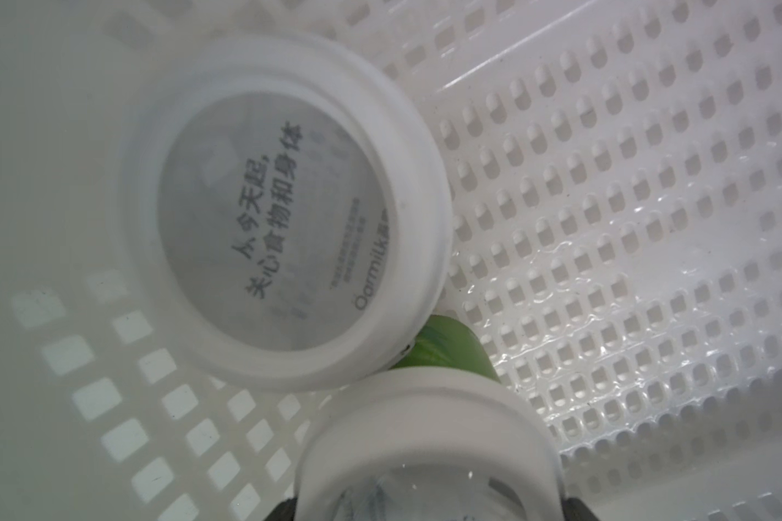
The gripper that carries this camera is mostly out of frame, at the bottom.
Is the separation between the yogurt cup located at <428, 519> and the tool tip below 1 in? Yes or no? Yes
